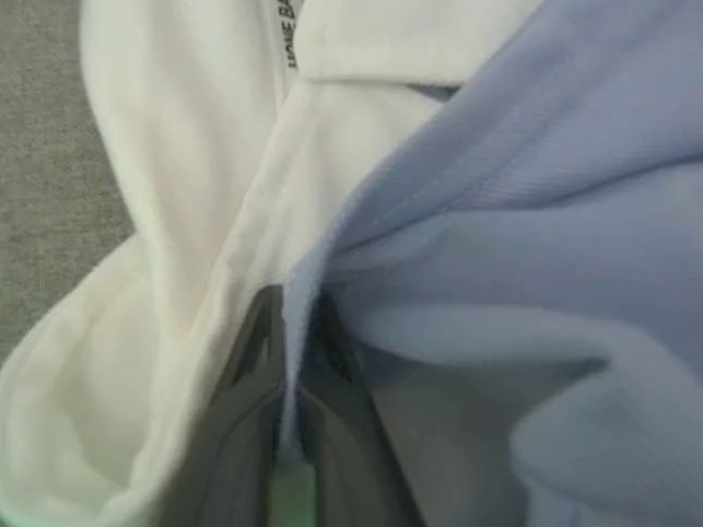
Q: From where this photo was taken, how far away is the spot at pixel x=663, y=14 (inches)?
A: 4.7
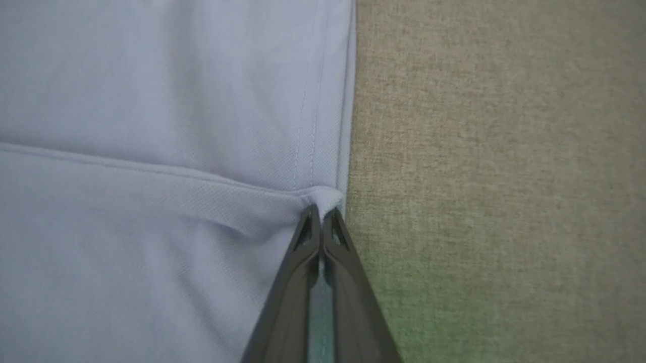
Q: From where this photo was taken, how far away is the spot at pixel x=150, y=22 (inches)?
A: 4.5
